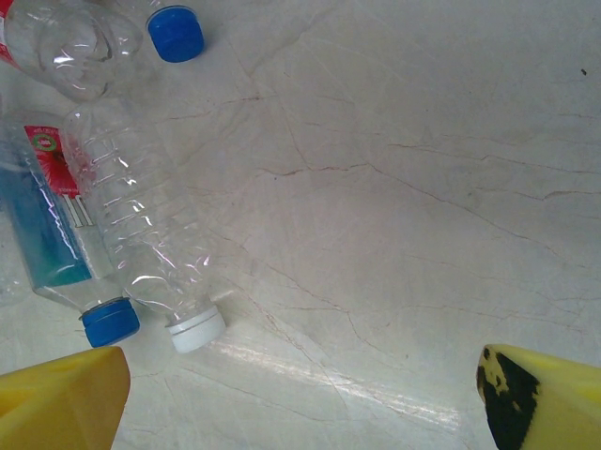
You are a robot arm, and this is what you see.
Input: how far and which way, in camera directions (left/right, up/down, forward/back), is the white cap seen at (x=205, y=327) from the blue cap seen at (x=174, y=27)? A rough figure will do.
Output: 2 centimetres to the right, 18 centimetres down and 0 centimetres back.
Input: To bring the blue-capped bottle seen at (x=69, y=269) to the blue cap seen at (x=174, y=27), is the motion to the right or to the left in the image?
Output: Right.
Input: To reach the blue cap seen at (x=174, y=27) in this image, which way should the blue-capped bottle go vertically?
Output: Up.
